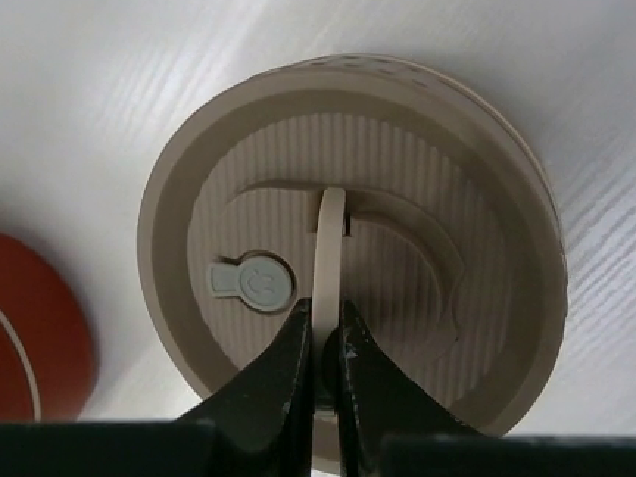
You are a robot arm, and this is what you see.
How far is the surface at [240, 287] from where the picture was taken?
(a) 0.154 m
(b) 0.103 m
a
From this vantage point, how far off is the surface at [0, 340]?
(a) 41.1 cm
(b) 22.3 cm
b
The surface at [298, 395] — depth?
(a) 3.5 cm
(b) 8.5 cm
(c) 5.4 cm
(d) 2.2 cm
b
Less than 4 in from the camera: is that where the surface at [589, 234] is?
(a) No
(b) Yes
a
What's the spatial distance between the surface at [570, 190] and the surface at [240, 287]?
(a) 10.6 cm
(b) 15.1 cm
a
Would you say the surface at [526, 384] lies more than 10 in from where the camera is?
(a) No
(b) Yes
a
